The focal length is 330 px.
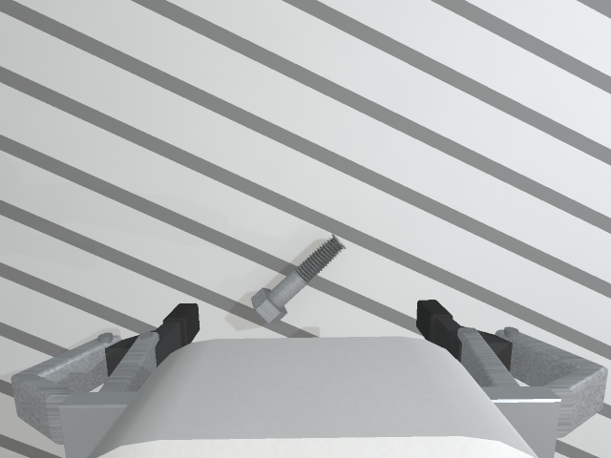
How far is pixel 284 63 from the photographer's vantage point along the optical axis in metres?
0.188

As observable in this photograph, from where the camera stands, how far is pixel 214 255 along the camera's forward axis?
200mm

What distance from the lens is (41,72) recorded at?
7.30 inches

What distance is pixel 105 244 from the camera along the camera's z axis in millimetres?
198

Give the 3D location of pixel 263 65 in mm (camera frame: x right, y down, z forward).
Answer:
(-24, -93, 187)

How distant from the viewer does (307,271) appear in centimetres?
18.8

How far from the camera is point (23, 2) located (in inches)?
7.13

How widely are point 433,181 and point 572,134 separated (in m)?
0.086

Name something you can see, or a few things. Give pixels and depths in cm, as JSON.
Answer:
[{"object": "bolt", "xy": [293, 282], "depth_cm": 18.8}]

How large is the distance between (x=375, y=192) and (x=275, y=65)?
0.093 m

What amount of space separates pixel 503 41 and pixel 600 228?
0.128 metres

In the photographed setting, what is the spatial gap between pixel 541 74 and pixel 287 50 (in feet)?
0.485

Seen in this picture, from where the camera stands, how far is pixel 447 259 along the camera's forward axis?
0.203 m

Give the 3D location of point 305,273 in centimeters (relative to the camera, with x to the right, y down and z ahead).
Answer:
(0.0, 2.5, 18.8)

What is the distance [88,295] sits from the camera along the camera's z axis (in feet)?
0.660
